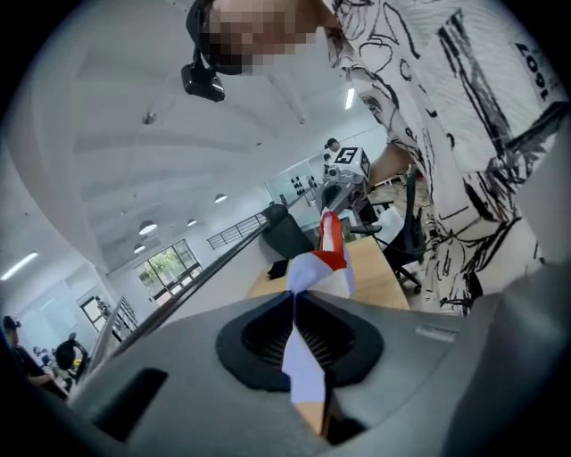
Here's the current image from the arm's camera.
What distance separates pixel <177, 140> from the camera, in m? 2.366 meters
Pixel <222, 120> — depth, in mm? 2652 millimeters
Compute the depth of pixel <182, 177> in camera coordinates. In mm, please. 3858 millimeters
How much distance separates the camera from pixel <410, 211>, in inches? 27.7 inches
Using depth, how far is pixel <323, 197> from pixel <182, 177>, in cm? 550.0 centimeters
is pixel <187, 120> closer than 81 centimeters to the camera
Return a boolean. false
